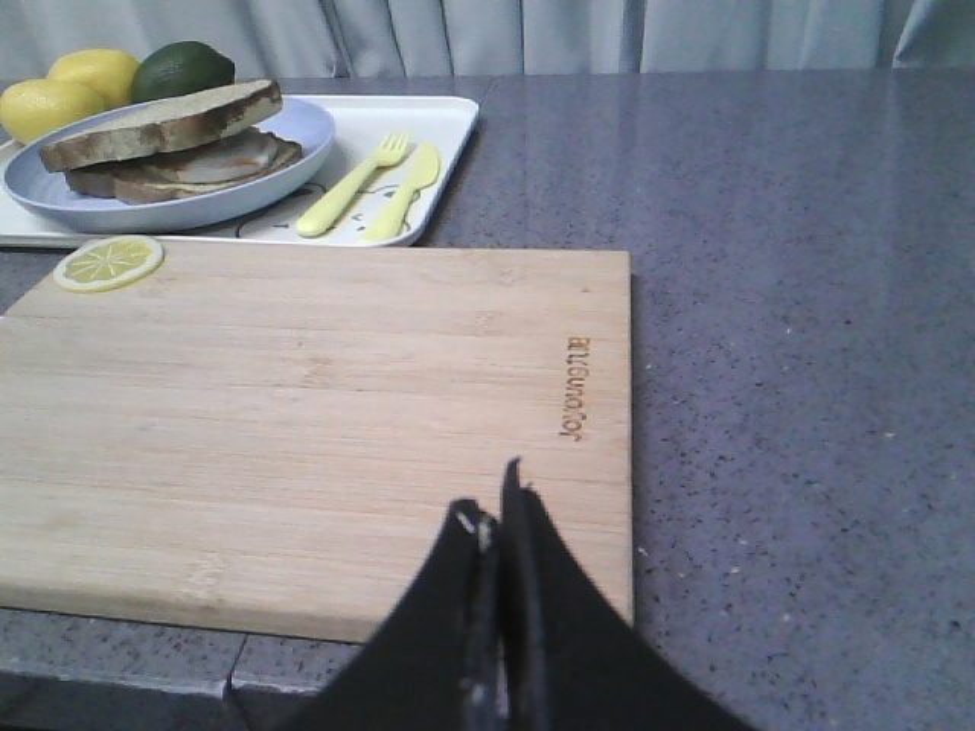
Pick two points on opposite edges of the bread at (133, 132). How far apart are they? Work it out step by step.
Actual span: about 16.5 cm
Edge pixels: (39, 154), (280, 100)
Span in the image = sqrt((280 - 39)^2 + (154 - 100)^2) = 247 px
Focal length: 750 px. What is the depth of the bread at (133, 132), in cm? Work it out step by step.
Distance = focal length * actual span / span in the image = 750 * 16.5 / 247 = 50.1 cm
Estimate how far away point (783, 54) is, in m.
0.702
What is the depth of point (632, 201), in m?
0.504
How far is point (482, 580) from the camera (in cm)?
8.8
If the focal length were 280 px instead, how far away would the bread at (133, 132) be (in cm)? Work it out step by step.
Distance = focal length * actual span / span in the image = 280 * 16.5 / 247 = 18.7 cm
